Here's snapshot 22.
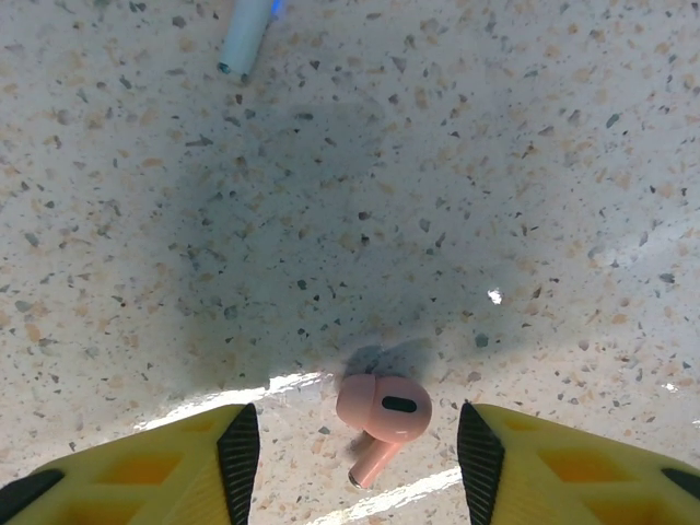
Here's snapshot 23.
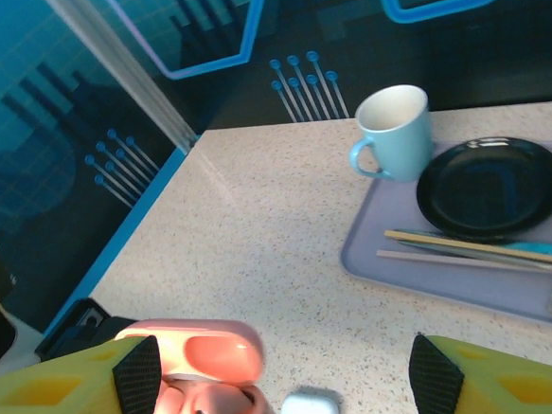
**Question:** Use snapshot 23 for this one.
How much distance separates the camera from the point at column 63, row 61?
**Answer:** 70.2 cm.

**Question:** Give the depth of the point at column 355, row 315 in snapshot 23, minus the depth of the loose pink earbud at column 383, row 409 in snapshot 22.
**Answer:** 31.9 cm.

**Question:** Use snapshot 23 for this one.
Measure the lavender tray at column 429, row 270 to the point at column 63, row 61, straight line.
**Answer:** 72.8 cm.

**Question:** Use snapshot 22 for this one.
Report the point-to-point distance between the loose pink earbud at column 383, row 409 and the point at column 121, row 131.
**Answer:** 8.1 cm.

